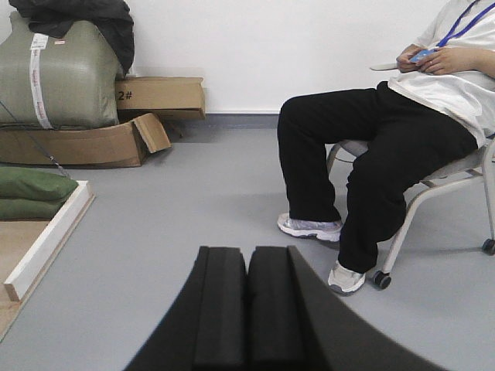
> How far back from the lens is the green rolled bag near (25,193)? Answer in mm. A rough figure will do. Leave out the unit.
1589
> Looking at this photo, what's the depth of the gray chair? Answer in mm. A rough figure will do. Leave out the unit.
1267
